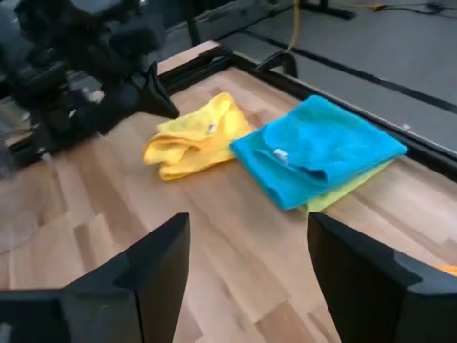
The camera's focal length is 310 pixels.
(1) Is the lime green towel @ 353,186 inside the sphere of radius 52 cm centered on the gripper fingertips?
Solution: yes
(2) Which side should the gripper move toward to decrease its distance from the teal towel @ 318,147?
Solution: right
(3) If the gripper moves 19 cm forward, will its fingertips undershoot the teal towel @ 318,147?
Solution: yes
